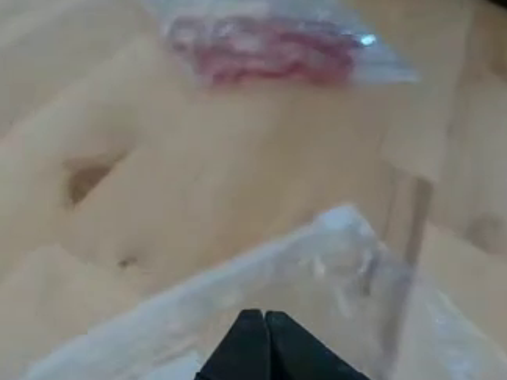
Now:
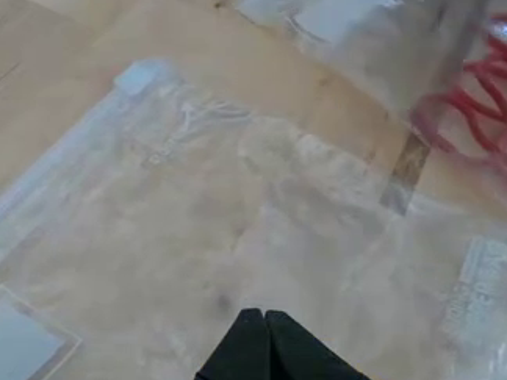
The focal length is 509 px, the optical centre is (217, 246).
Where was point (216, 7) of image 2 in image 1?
[122, 266]
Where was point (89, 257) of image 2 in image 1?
out of view
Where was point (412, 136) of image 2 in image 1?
out of view
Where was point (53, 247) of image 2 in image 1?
out of view
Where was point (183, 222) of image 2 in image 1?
out of view
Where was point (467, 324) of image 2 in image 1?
out of view
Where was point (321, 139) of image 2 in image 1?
out of view
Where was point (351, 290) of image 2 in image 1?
out of view
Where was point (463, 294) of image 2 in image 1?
out of view
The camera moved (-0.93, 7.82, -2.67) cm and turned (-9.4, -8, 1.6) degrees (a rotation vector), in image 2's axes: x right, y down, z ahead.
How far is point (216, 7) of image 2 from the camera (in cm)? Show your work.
Match in image 1: (122, 266)
Lens distortion: small
With the camera's turn undone = (122, 266) rotated by (9.4, 8, -1.6) degrees = (193, 184)
Disparity in y = 184 - 7 = 177 px
Pixels from centre = 184 - 246 = -62 px
Depth = (focal length × move down - pixels from centre × move ahead) / disparity = (509 × 7.82 - (-62) × (-2.67)) / 177 = (3980.38 - 165.54) / 177 = 3814.84 / 177 = 21.6 cm
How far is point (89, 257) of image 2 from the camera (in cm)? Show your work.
Match in image 1: out of view, so can't triangulate
Estimated depth ≈ 14.7 cm
